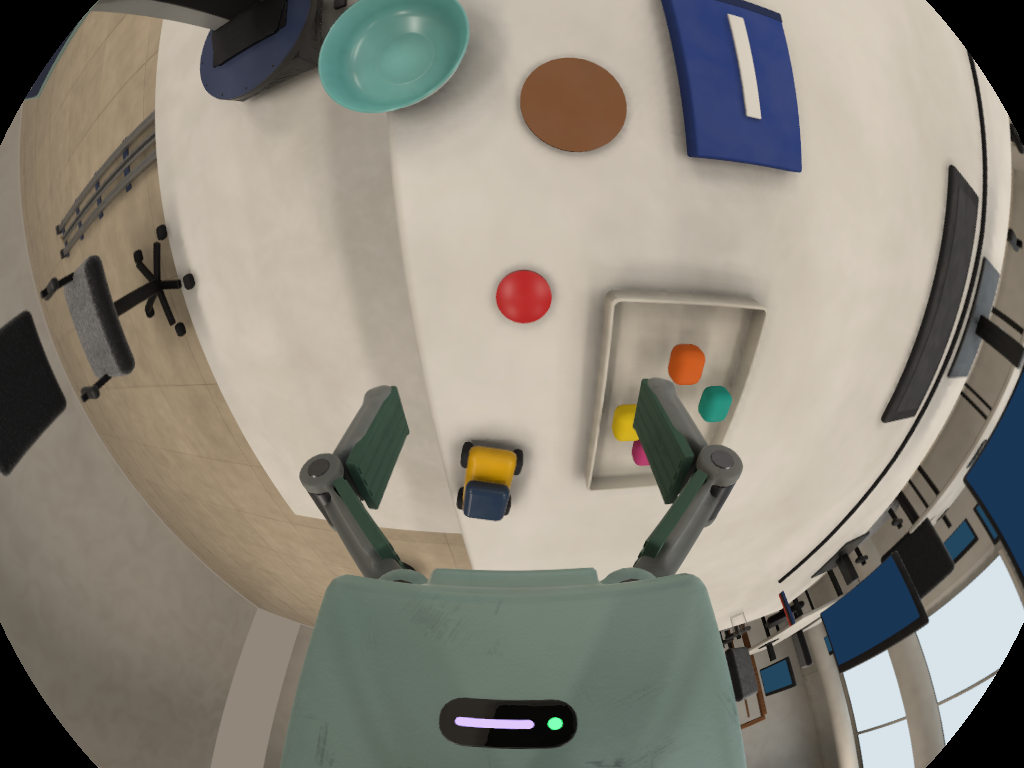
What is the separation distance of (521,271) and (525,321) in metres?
0.05

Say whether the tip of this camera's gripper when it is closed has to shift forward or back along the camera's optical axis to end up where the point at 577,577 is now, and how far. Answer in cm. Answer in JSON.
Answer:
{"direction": "back", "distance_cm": 8.1}

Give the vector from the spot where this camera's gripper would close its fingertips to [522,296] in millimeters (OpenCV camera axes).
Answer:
(7, -88, 166)

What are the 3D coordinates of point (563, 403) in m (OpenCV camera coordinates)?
(0.058, 0.022, 0.381)

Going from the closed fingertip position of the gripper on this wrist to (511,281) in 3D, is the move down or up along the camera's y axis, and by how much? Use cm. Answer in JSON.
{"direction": "up", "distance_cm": 10.1}

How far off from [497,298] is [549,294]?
1.90 inches

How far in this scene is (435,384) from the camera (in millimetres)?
371

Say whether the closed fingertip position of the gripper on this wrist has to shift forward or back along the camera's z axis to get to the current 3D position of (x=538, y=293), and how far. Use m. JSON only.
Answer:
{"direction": "forward", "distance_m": 0.166}

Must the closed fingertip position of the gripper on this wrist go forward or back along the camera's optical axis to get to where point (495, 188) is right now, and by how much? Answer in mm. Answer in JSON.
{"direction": "forward", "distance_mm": 123}

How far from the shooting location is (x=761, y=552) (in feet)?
2.07

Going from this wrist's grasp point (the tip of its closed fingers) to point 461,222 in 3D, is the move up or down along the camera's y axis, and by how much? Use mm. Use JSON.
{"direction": "up", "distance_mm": 152}

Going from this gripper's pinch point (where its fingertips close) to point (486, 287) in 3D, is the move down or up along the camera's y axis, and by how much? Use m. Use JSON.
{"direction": "up", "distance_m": 0.099}

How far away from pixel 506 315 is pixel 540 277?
0.160 feet

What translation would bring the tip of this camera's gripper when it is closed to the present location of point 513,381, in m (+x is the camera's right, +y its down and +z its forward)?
(-0.001, -0.012, 0.231)

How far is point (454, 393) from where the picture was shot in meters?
0.38

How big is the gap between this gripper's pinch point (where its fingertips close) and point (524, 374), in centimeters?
22.6

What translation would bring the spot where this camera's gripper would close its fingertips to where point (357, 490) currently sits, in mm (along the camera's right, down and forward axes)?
(-57, 29, -29)

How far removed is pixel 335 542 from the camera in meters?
2.03

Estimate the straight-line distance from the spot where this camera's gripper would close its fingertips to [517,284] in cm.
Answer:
19.0

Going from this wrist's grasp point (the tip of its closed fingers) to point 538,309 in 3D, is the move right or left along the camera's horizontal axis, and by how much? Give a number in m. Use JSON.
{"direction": "right", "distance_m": 0.022}
